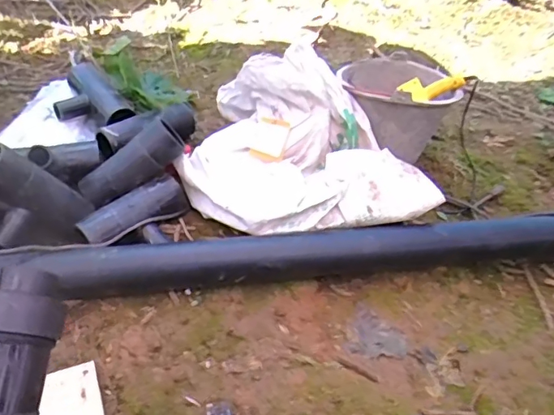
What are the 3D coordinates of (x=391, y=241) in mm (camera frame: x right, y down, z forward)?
(237, 70, 1062)

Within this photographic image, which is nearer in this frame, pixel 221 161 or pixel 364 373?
pixel 364 373

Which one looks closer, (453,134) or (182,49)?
(453,134)

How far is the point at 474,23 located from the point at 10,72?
168.5 centimetres

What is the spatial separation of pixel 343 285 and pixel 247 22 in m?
1.280

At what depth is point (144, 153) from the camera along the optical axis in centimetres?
106.4

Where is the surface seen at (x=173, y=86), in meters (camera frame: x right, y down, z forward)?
(-0.309, -0.361, 1.524)

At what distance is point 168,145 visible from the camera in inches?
42.52

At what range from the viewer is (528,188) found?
4.750 feet

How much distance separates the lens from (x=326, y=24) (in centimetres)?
202.2

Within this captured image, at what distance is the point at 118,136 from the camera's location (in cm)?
119.9

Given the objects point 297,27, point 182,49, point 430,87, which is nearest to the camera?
point 430,87

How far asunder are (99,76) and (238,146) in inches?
18.72

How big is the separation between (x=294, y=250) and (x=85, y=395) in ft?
1.494

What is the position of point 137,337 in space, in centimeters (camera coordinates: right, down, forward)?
(-24.6, 23.0, 90.3)

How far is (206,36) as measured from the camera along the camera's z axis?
6.095 ft

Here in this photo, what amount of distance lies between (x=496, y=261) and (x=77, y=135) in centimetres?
105.7

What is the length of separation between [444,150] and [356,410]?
851 millimetres

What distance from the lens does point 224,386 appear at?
86.7 cm

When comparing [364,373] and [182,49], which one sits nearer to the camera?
[364,373]

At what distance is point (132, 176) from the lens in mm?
1087

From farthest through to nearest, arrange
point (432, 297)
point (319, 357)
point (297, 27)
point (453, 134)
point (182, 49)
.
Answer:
point (297, 27) → point (182, 49) → point (453, 134) → point (432, 297) → point (319, 357)

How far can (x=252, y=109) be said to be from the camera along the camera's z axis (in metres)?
1.311
